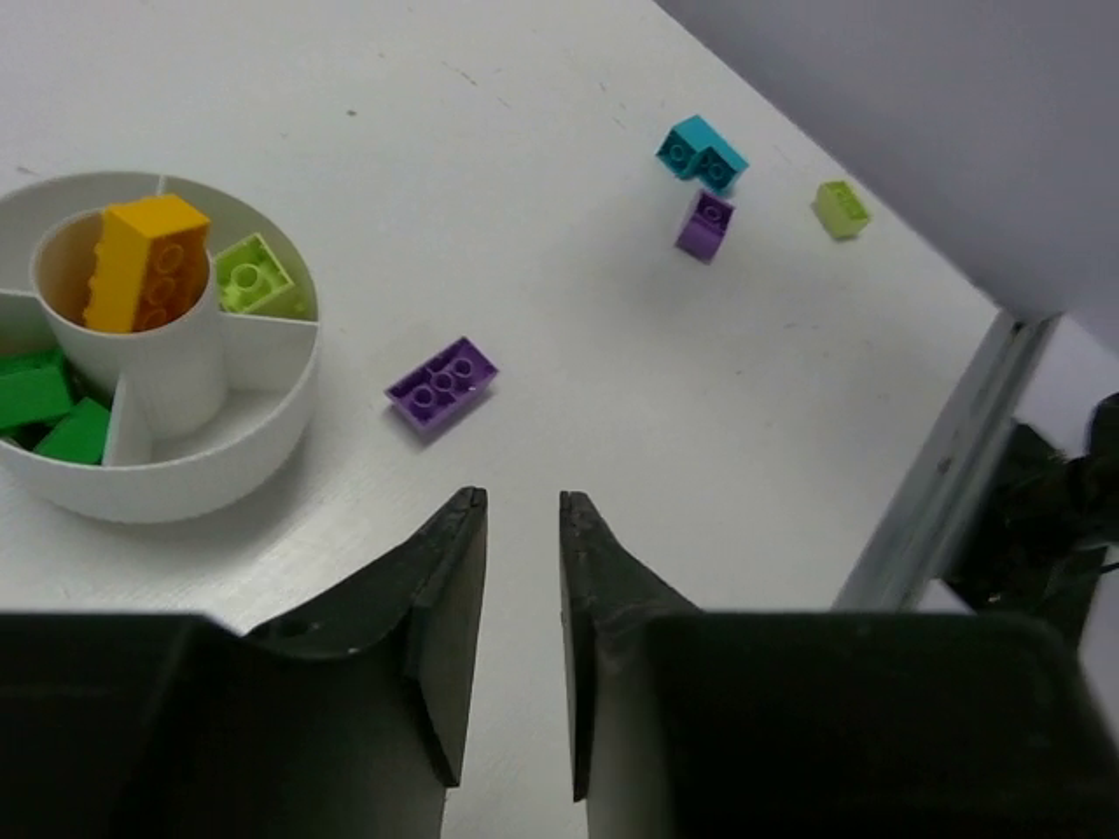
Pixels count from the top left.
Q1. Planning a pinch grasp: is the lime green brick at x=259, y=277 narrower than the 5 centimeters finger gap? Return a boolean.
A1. True

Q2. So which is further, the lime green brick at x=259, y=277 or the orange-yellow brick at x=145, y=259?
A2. The lime green brick.

